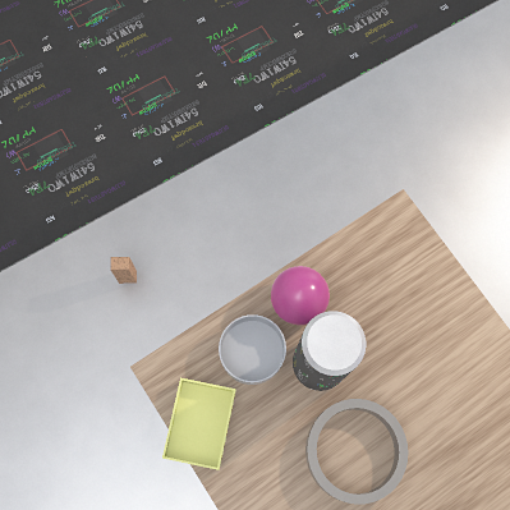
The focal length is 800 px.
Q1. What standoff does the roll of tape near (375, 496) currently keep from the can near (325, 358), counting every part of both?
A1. 1.5 centimetres.

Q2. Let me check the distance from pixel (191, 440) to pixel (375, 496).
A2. 17.7 centimetres.

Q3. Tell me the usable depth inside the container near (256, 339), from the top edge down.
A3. 2.1 centimetres.

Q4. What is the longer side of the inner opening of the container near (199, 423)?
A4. 7.0 centimetres.

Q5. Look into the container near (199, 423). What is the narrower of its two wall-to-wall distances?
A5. 4.9 centimetres.

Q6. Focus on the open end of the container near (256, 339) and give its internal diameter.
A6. 6.1 centimetres.

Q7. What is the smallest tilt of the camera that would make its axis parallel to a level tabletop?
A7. 75 deg.

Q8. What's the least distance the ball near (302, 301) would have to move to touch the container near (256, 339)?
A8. 0.8 centimetres.

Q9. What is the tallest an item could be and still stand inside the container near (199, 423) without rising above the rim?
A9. 1.6 centimetres.

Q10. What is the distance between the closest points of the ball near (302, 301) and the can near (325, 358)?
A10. 1.0 centimetres.

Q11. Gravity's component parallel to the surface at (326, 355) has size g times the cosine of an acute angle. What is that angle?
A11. 90 deg.

